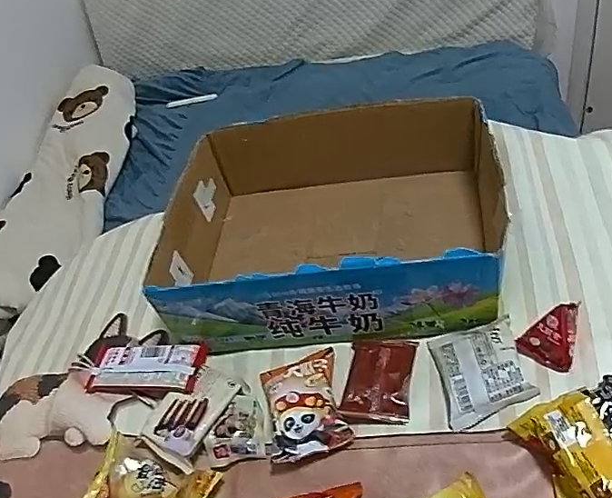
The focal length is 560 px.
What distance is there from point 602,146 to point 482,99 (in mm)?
863

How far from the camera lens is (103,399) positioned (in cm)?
55.4

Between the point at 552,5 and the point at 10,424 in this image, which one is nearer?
the point at 10,424

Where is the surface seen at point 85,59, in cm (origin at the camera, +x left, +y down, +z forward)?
(78.6, -67.4, 178.2)

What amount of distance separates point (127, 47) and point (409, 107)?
154.8 cm

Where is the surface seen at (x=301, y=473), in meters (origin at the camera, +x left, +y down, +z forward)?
(0.009, 0.193, 0.465)

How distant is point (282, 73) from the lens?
176.6 centimetres

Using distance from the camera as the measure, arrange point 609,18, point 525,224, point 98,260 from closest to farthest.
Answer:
point 525,224 < point 98,260 < point 609,18

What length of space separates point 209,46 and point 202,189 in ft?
4.400

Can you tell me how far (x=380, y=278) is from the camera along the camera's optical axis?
18.36 inches

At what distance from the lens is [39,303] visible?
0.731 m

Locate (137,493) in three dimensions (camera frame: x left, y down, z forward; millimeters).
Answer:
(158, 204, 448)

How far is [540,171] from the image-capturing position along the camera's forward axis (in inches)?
24.39

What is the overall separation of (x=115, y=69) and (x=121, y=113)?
410 mm

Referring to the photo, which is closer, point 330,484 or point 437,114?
point 330,484

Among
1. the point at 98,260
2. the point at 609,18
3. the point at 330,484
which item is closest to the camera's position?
the point at 330,484

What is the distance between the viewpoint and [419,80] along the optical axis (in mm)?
1586

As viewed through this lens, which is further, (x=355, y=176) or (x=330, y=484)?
(x=355, y=176)

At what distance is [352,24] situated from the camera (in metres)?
1.749

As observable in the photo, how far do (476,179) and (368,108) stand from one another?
0.504 ft

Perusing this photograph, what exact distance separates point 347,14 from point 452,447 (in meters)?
1.591

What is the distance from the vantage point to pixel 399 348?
518mm

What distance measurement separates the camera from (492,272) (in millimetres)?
448
